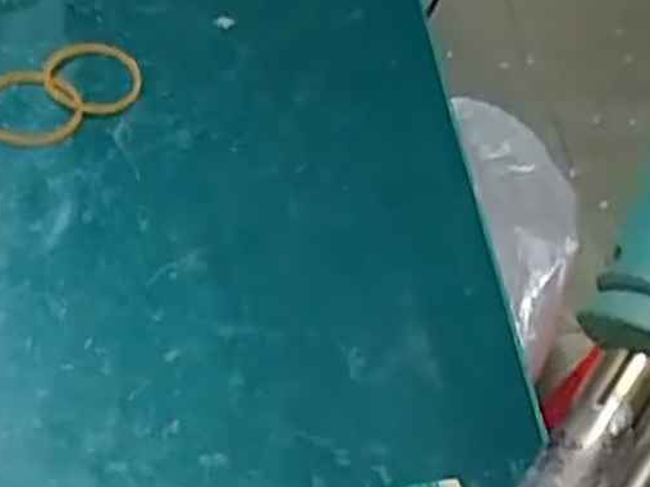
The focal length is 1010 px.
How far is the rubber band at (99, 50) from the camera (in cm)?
32.4
